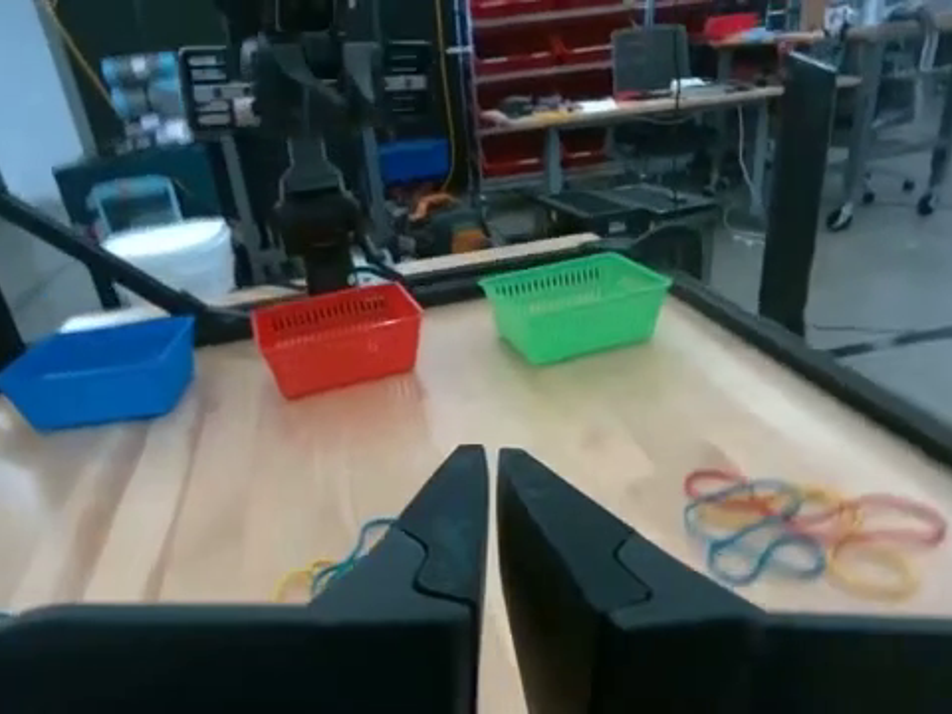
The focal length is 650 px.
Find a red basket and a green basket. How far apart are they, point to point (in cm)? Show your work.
Red basket: pixel (338, 338), depth ~ 56.5 cm
Green basket: pixel (588, 306), depth ~ 56.4 cm
Difference in the image plane ~ 22.1 cm
Depth difference = 56.5 - 56.4 = 0.1 cm
Distance = sqrt(difference in the image plane**2 + depth difference**2) = sqrt(22.1**2 + 0.1**2) = 22.1 cm
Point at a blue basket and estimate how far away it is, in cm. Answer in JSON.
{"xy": [104, 375], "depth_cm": 55.1}
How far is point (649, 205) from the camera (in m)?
2.163
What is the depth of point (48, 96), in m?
3.699
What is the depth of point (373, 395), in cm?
57.1
